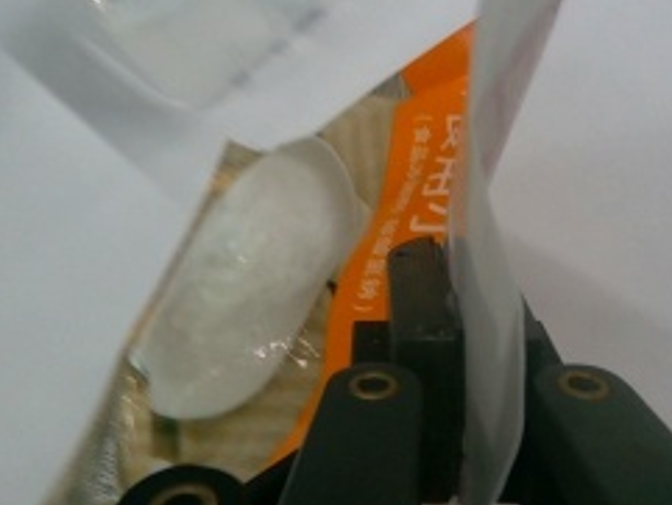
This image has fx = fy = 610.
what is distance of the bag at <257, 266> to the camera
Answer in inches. 8 inches.
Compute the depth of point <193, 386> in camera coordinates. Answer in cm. 20 centimeters.
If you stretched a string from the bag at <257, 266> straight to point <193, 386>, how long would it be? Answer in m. 0.04 meters.
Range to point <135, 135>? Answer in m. 0.28 meters.
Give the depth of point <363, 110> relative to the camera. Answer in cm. 25 centimeters.
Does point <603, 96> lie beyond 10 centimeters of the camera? Yes.
